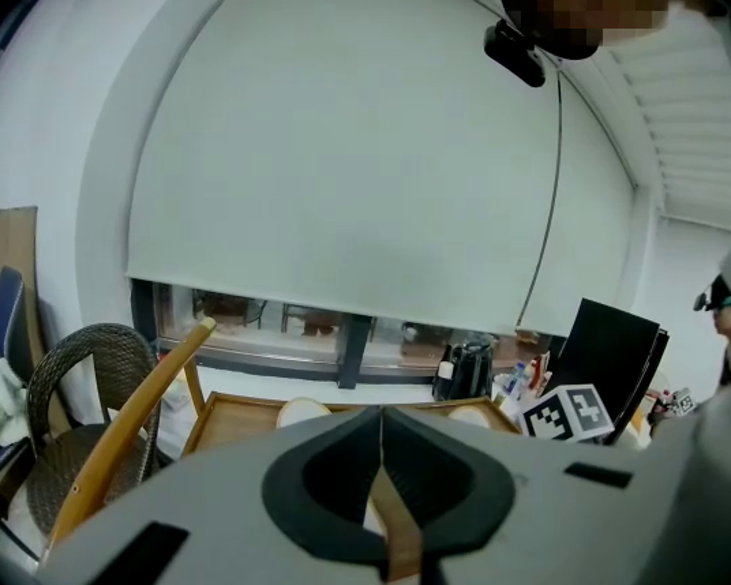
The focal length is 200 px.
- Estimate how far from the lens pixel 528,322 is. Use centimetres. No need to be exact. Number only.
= 96
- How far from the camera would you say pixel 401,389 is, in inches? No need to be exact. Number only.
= 36
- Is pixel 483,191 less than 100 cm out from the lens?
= Yes.
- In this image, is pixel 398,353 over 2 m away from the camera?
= No.
